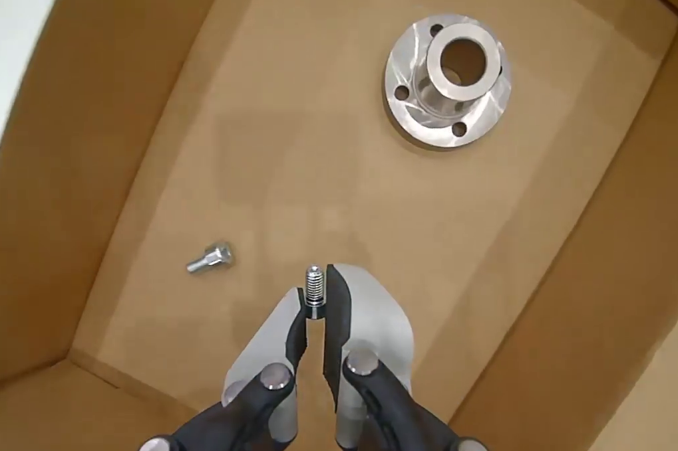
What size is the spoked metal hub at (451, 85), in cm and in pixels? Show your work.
True size ≈ 5.5 cm
Endpoints: (401, 35), (492, 125)
Size in the image = √((492 - 401)² + (125 - 35)²) = 128 px
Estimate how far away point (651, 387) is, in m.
0.09
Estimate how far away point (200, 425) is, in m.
0.07
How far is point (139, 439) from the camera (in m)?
0.15
